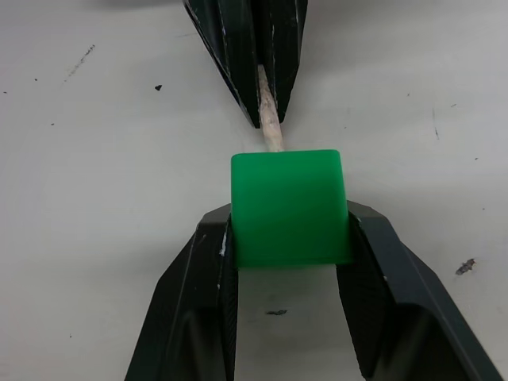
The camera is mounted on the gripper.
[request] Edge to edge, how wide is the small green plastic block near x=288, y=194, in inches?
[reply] 1.1
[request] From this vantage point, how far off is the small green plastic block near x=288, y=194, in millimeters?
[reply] 77
